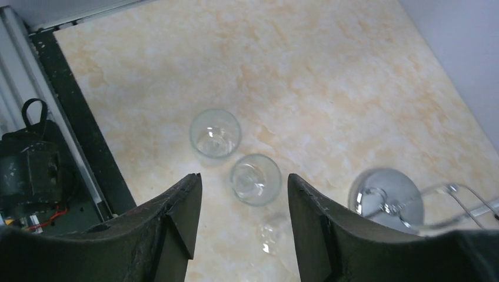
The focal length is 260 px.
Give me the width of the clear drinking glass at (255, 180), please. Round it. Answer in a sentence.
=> It measures about 9 centimeters.
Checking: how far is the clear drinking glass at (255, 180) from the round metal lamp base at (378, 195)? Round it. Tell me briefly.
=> About 22 centimeters.
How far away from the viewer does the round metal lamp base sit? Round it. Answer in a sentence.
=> It's roughly 46 centimeters from the lens.
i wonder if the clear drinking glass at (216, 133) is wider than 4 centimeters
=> Yes.
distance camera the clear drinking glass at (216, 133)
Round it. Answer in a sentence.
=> The depth is 45 centimeters.
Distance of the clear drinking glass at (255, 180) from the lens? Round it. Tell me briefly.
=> Roughly 44 centimeters.
